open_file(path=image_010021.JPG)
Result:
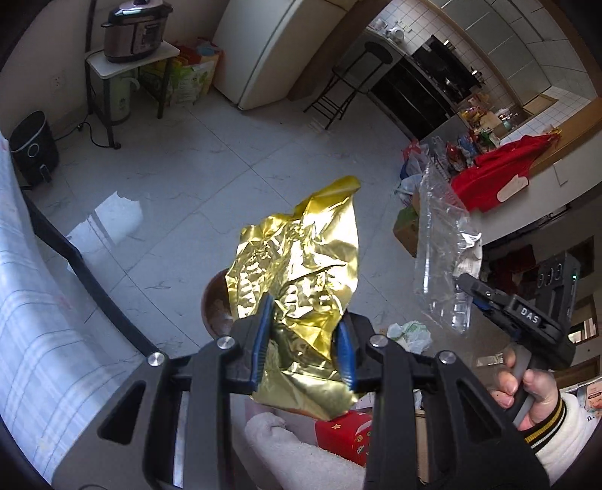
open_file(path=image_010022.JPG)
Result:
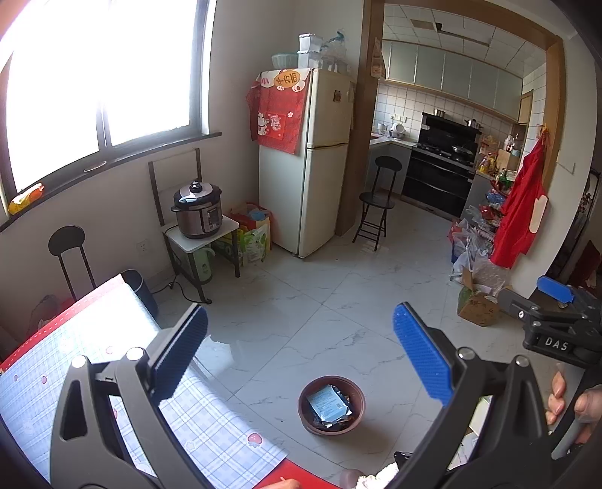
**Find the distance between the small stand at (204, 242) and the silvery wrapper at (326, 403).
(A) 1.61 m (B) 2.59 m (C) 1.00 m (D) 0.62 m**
(C)

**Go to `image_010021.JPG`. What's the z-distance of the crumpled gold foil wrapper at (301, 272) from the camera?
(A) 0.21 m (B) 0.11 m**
(B)

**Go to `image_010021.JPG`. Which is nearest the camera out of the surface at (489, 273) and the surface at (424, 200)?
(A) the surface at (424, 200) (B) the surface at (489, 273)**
(A)

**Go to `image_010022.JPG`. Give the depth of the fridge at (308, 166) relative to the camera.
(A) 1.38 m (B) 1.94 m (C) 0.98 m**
(A)

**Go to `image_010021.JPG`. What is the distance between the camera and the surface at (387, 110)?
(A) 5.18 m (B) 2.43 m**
(B)

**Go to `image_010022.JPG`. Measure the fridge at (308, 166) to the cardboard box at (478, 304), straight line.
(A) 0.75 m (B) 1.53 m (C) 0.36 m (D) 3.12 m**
(B)

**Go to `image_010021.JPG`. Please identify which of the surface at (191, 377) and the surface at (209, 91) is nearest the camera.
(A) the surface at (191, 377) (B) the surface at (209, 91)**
(A)

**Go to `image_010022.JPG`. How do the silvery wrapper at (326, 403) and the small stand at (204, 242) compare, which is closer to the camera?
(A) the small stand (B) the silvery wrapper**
(B)

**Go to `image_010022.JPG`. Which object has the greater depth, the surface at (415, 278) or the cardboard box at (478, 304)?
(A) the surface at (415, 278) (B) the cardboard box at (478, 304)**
(A)

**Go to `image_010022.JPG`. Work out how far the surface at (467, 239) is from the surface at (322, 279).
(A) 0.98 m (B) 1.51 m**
(B)

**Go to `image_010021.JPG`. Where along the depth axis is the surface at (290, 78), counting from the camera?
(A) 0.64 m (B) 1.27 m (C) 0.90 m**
(B)

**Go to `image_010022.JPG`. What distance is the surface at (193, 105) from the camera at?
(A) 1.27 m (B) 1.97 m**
(A)

